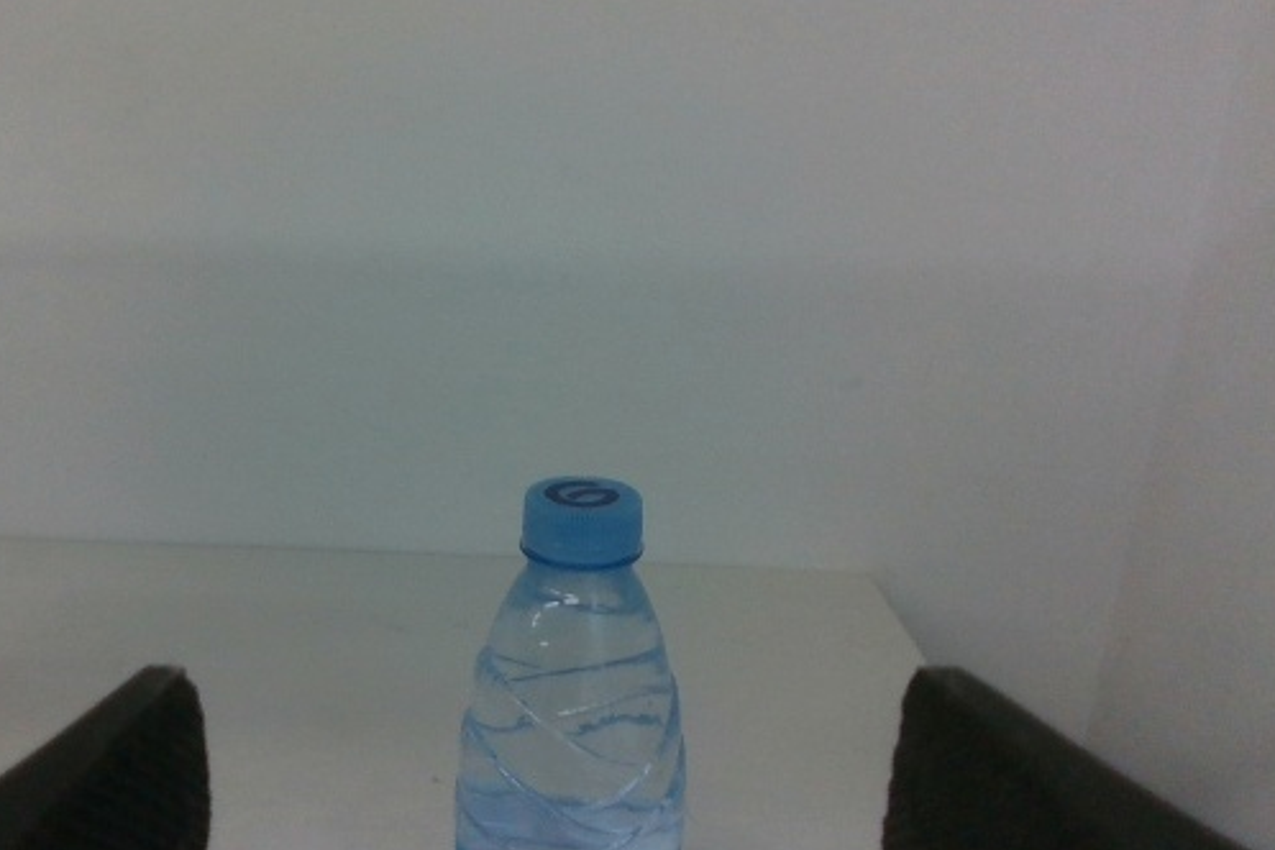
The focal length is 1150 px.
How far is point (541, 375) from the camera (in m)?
0.618
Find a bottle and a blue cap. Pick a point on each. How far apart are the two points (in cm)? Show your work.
Bottle: at (574, 741), depth ≈ 29.7 cm
Blue cap: at (585, 510), depth ≈ 29.8 cm
Offset in the image plane ≈ 5.9 cm
Depth offset = 29.8 - 29.7 = 0.1 cm
Distance = √(offset in the image plane² + depth offset²) = √(5.9² + 0.1²) = 5.9 cm
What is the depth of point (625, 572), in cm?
31.2
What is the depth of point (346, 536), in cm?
65.8
